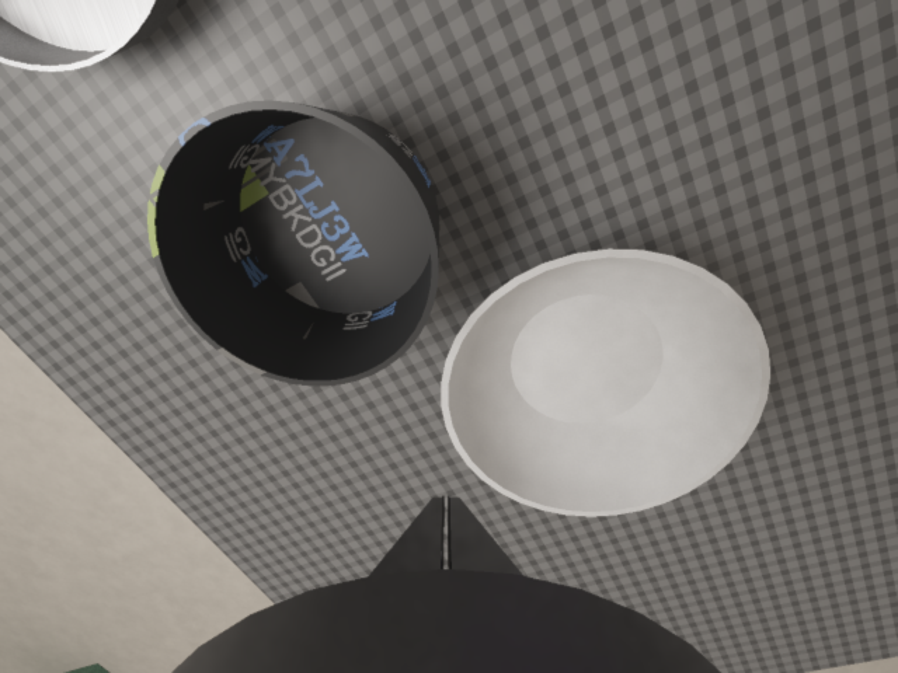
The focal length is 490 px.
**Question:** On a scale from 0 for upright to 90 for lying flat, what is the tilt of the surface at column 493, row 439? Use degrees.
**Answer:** 37

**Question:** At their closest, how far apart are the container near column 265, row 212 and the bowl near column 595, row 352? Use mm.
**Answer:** 17

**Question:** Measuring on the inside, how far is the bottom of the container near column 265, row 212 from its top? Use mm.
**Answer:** 50

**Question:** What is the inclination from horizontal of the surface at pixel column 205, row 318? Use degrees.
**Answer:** 85

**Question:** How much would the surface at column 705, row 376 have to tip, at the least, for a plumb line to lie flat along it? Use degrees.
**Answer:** 42

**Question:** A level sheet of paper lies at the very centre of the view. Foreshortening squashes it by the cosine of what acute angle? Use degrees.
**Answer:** 28

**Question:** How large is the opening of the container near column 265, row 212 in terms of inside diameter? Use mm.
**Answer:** 92

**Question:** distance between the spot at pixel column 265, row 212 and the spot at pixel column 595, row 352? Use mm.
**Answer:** 158

